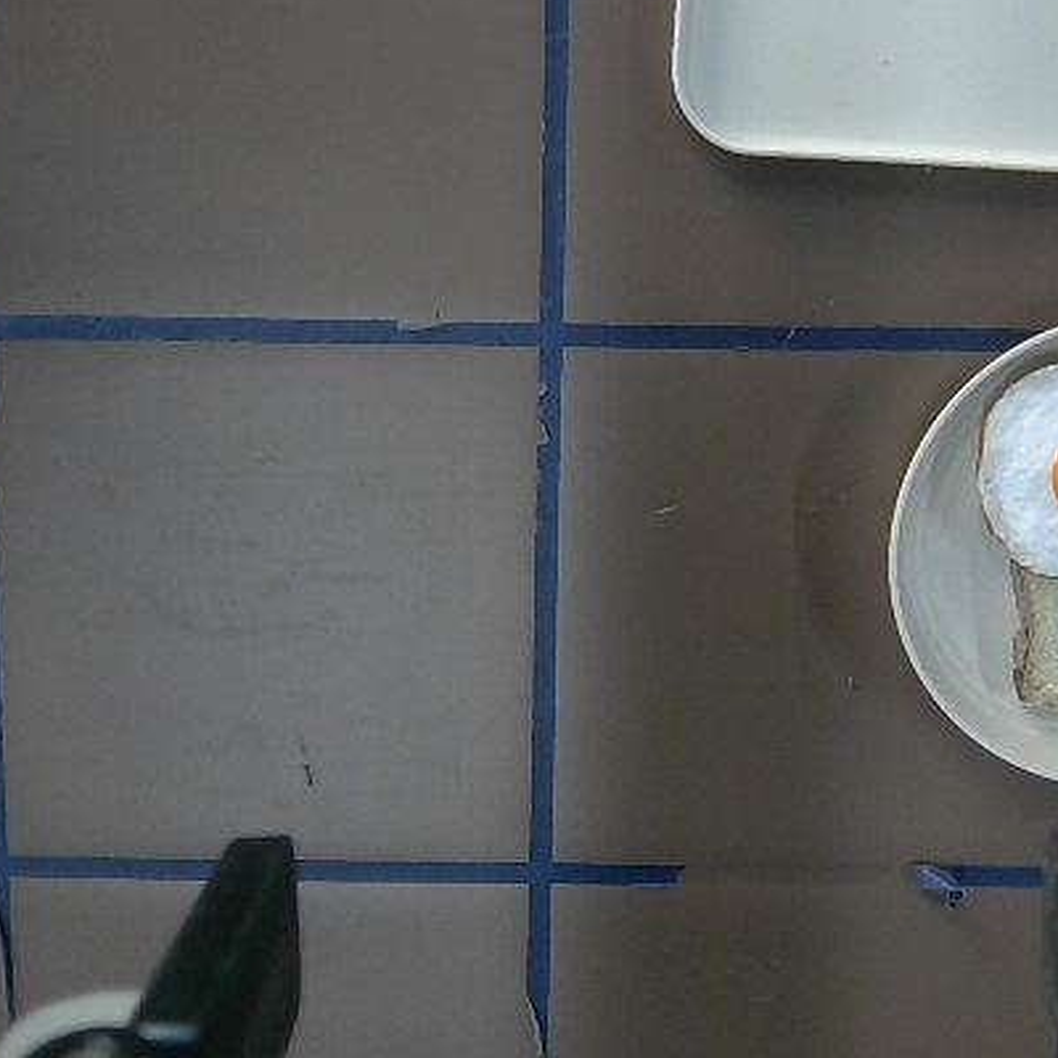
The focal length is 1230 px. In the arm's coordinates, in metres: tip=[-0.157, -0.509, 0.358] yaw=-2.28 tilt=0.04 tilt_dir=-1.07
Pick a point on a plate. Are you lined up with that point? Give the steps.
Plate: at (956, 612)
Going straight down, the gripper lands at: (590, 496)
Gap right in the picture ≈ 0.155 m
Gap up in the picture ≈ -0.053 m
Picture right, in the arm's axes = (cos(yaw), sin(yaw)) = (cos(-2.28), sin(-2.28)) = (-0.651, -0.759)
Picture up, in the arm's axes = (-sin(yaw), cos(yaw)) = (0.759, -0.651)
Move = gap right × picture right + gap up × picture up = 0.155 × (-0.651, -0.759) + (-0.053) × (0.759, -0.651) = (-0.141, -0.083) m
Target = tip + move = (-0.157, -0.509) + (-0.141, -0.083) = (-0.298, -0.592) m
Distance to move = √((-0.141)² + (-0.083)²) = 0.164 m
Lined up (within 0.02 m)? 0.164 ≥ 0.02, so no
